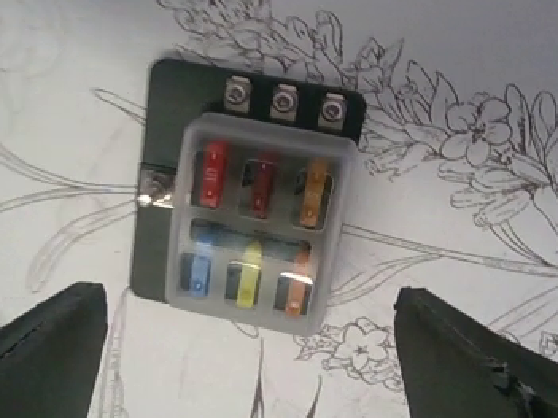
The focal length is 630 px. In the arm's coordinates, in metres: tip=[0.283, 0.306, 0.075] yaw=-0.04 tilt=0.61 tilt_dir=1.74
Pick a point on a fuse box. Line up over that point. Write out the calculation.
Fuse box: pixel (251, 213)
Spot straight below the gripper: (260, 248)
Offset right in the image ≈ -0.003 m
Offset up in the image ≈ 0.010 m
Image right, in the arm's axes = (cos(yaw), sin(yaw)) = (cos(-0.04), sin(-0.04)) = (0.999, -0.040)
Image up, in the arm's axes = (-sin(yaw), cos(yaw)) = (0.040, 0.999)
Move = offset right × image right + offset up × image up = -0.003 × (0.999, -0.040) + 0.010 × (0.040, 0.999) = (-0.003, 0.010) m
Target = tip + move = (0.283, 0.306) + (-0.003, 0.010) = (0.280, 0.316) m
Distance to move = √((-0.003)² + 0.010²) = 0.010 m
Lined up already (within 0.02 m)? 0.010 < 0.02, so yes
